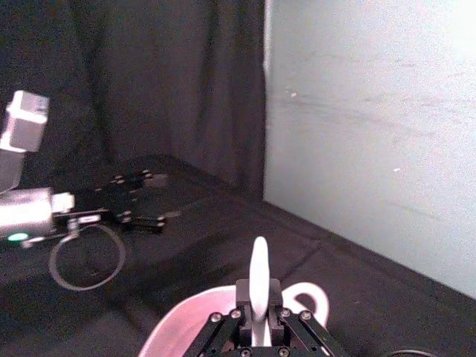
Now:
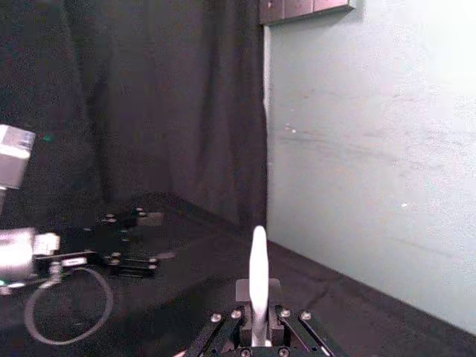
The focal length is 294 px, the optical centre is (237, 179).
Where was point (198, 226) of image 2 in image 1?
[199, 187]
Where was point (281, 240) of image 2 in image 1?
[277, 201]
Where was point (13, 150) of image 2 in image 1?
[30, 116]
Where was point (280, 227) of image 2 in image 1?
[277, 188]
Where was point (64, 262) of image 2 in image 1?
[80, 220]
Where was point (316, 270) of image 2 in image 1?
[310, 229]
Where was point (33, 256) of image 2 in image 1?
[52, 213]
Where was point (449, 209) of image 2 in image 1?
[438, 174]
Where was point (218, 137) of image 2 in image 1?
[217, 99]
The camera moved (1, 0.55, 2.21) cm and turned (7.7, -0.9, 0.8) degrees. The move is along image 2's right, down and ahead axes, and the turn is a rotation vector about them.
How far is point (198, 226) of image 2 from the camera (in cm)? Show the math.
Match in image 1: (199, 187)
Lens distortion: small
With the camera's turn undone = (199, 187) rotated by (-7.7, 0.9, -0.8) degrees = (204, 227)
Parallax in x = 204 − 198 = 6 px, too small to triangulate
Depth by eye ≈ 66.4 cm
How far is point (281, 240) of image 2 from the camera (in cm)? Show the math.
Match in image 1: (277, 201)
Lens distortion: small
With the camera's turn undone = (277, 201) rotated by (-7.7, 0.9, -0.8) degrees = (283, 241)
Parallax in x = 283 − 281 = 2 px, too small to triangulate
Depth by eye ≈ 97.5 cm
